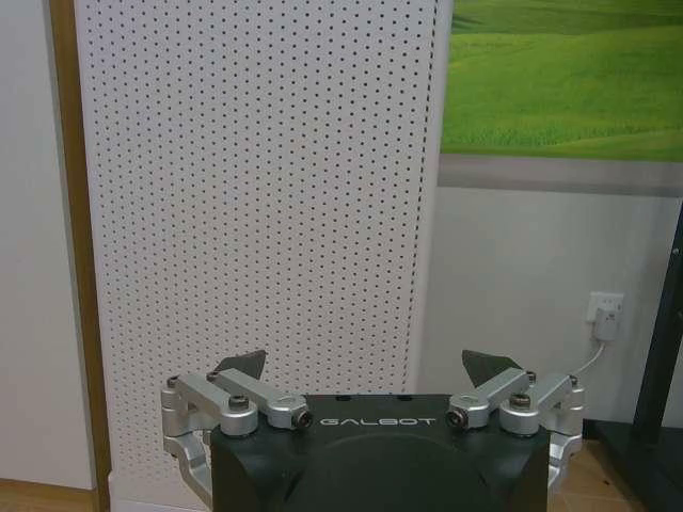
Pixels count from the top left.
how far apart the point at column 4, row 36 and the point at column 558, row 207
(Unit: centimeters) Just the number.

117.5

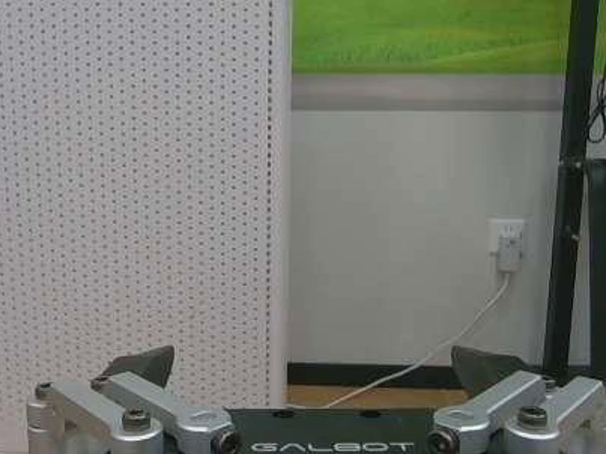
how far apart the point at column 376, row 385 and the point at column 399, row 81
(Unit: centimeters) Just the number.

74.0

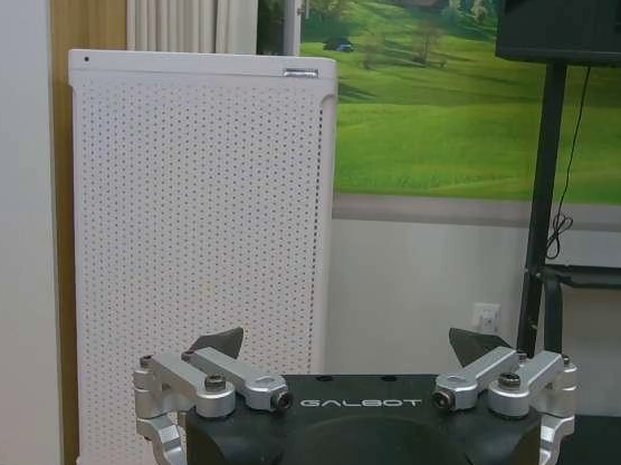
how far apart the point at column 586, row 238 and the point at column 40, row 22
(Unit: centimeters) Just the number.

157.7

